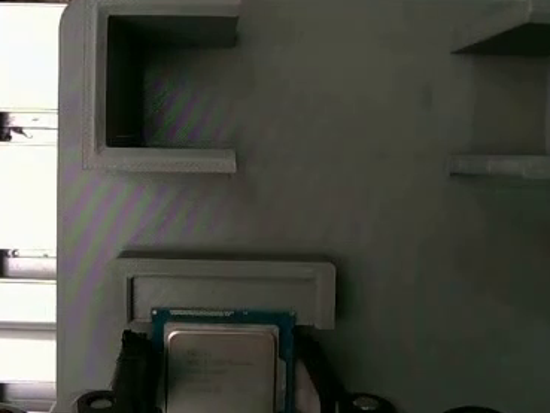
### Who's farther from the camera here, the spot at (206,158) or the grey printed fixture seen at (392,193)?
the grey printed fixture seen at (392,193)

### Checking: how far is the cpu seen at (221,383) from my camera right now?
roughly 15.6cm

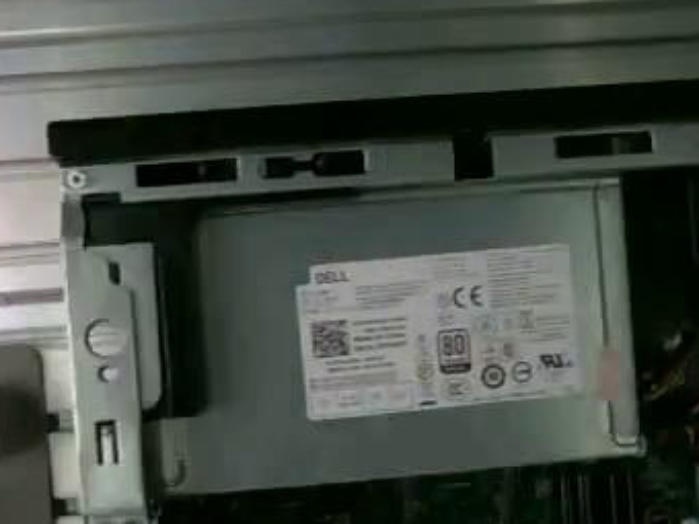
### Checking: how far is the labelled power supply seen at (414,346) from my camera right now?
roughly 22.7cm

